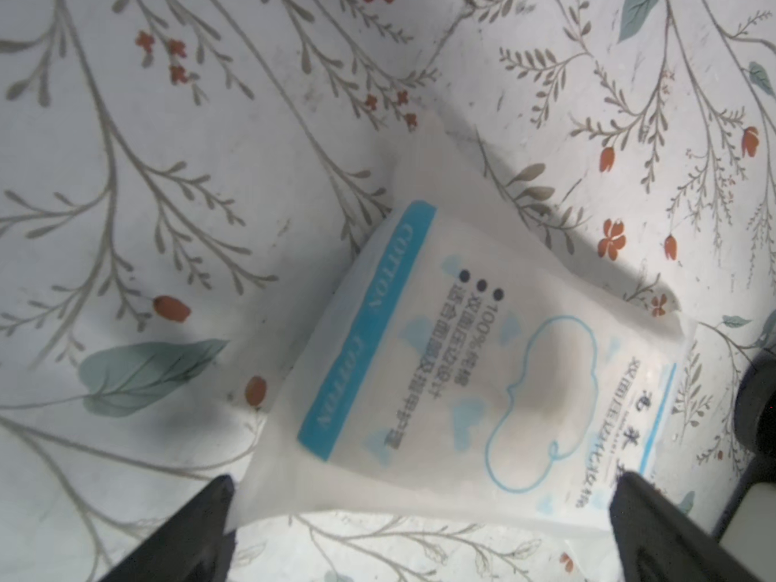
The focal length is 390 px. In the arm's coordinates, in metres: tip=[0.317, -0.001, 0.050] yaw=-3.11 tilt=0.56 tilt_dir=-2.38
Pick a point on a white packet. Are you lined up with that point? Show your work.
White packet: at (476, 396)
Where the gripper would land: (413, 487)
Offset right in the picture ≈ 0.017 m
Offset up in the picture ≈ 0.020 m
Picture right, in the arm's axes = (cos(yaw), sin(yaw)) = (cos(-3.11), sin(-3.11)) = (-1.000, -0.032)
Picture up, in the arm's axes = (-sin(yaw), cos(yaw)) = (0.032, -1.000)
Move = offset right · picture right + offset up · picture up = 0.017 · (-1.000, -0.032) + 0.020 · (0.032, -1.000) = (-0.016, -0.021) m
Target = tip + move = (0.317, -0.001) + (-0.016, -0.021) = (0.301, -0.022) m
Length of the move = √((-0.016)² + (-0.021)²) = 0.026 m
Lined up (within 0.02 m)? 0.026 ≥ 0.02, so no
